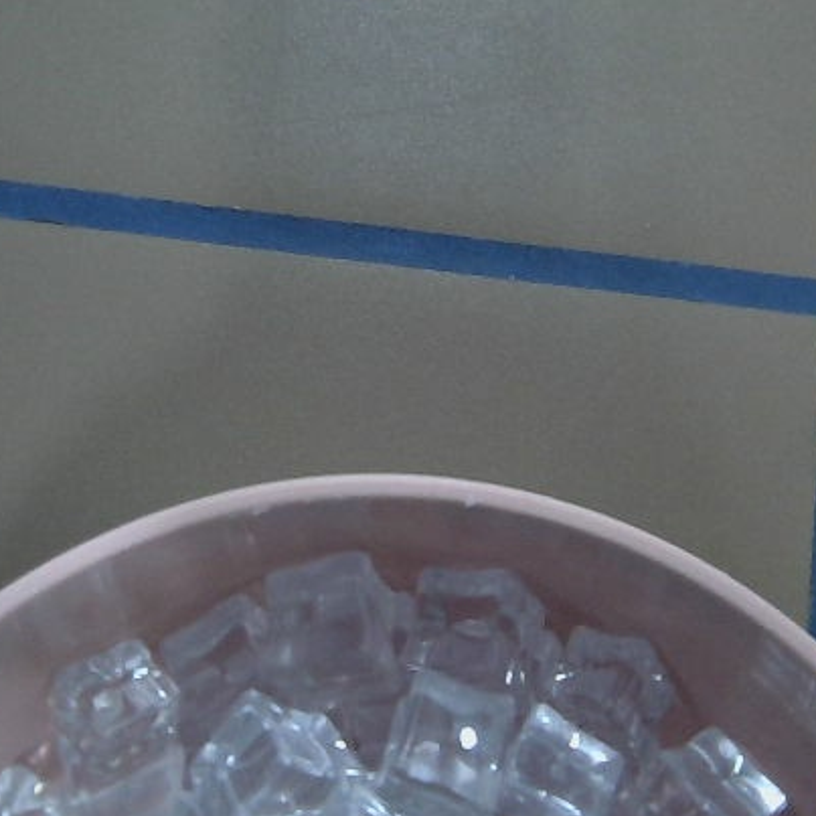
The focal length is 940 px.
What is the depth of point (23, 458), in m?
0.238
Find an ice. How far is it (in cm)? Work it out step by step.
Location: (114, 703)
Edge pixels: (63, 764), (176, 737)
Span in pixels = √((176 - 63)² + (764 - 737)²) = 116 px
Actual span ≈ 2.2 cm
Depth = focal length × actual span / span in pixels = 940 × 2.2 / 116 = 17.8 cm
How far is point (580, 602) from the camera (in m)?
0.184
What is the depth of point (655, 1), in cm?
25.6
